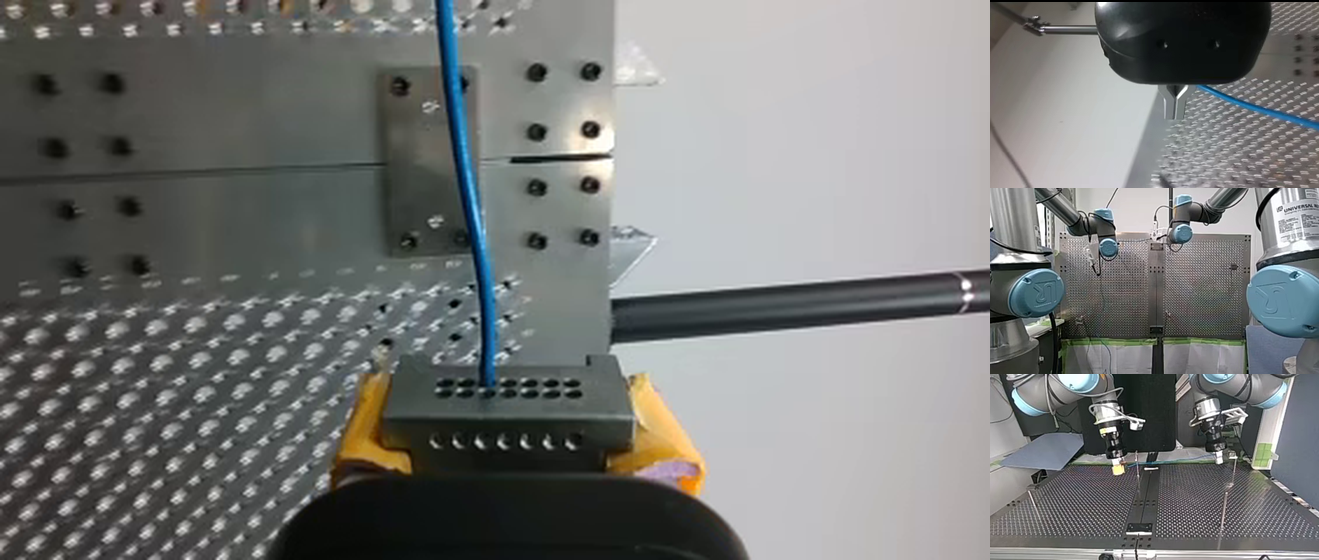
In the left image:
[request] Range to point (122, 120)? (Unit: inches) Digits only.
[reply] 13.8
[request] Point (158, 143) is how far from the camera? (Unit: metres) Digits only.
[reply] 0.356
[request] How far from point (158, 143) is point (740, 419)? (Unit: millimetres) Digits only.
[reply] 393
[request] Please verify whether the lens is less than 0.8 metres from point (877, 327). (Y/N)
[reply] Y
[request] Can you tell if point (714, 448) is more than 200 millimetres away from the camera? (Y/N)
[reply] Y
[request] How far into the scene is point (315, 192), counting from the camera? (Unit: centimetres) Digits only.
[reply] 37.3
